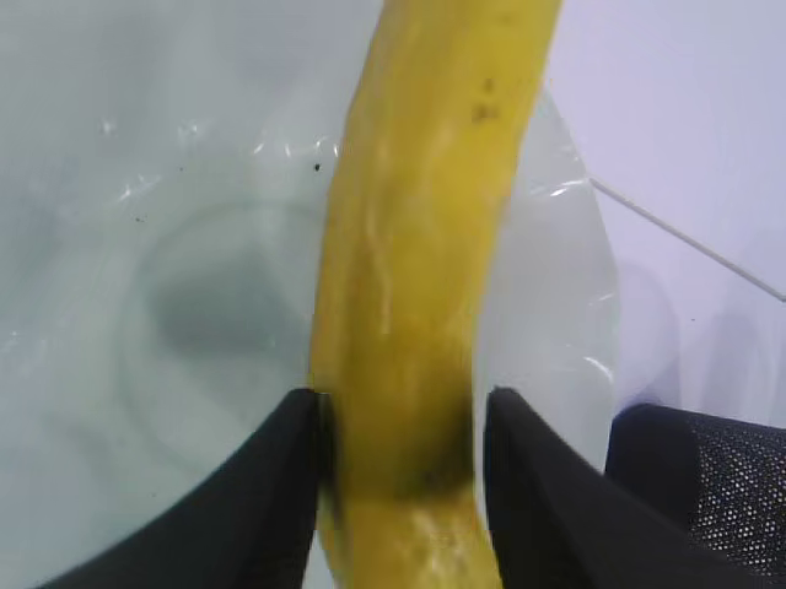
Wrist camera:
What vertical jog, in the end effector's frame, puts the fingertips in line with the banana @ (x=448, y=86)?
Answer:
You'd move 6.6 centimeters up.
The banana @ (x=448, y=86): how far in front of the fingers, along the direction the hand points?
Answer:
Close to 0.7 centimeters.
